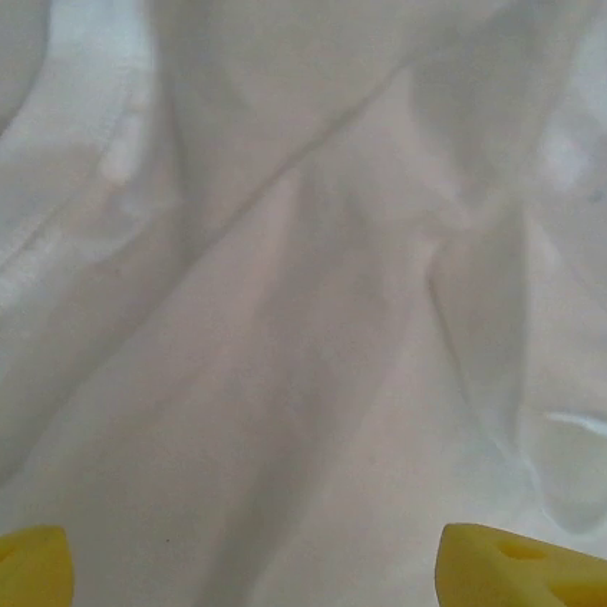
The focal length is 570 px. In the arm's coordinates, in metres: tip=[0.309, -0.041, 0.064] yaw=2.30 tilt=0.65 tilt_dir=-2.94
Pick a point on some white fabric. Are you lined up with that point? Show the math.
White fabric: at (283, 297)
Going straight down, the gripper lands at: (184, 506)
Error right in the image ≈ 0.026 m
Error up in the image ≈ 0.053 m
Image right, in the arm's axes = (cos(yaw), sin(yaw)) = (cos(2.30), sin(2.30)) = (-0.666, 0.746)
Image up, in the arm's axes = (-sin(yaw), cos(yaw)) = (-0.746, -0.666)
Move = error right × image right + error up × image up = 0.026 × (-0.666, 0.746) + 0.053 × (-0.746, -0.666) = (-0.057, -0.016) m
New position = tip + move = (0.309, -0.041) + (-0.057, -0.016) = (0.252, -0.057) m
Distance to move = √((-0.057)² + (-0.016)²) = 0.059 m
Lined up (within 0.02 m)? 0.059 ≥ 0.02, so no
